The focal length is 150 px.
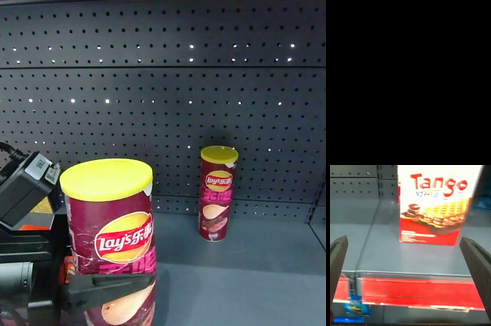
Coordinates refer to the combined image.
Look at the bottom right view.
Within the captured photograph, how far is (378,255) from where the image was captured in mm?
237

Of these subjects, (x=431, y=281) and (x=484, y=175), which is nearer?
(x=431, y=281)

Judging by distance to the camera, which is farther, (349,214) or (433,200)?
(349,214)

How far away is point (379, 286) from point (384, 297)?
0.021m

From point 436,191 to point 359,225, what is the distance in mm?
180

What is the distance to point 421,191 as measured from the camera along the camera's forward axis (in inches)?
8.03

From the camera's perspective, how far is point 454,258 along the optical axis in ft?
0.781

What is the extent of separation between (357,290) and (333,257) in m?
0.142

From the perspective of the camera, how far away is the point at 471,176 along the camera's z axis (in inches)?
7.59

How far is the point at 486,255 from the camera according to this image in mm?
101

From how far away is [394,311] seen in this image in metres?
0.512

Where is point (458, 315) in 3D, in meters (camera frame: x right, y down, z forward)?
(0.165, 0.240, 0.521)

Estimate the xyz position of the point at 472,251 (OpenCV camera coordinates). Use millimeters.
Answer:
(43, 5, 107)

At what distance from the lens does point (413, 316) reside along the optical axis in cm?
50.6

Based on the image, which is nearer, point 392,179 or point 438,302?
point 438,302

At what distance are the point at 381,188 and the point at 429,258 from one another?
0.279m

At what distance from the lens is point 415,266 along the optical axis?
0.220 metres
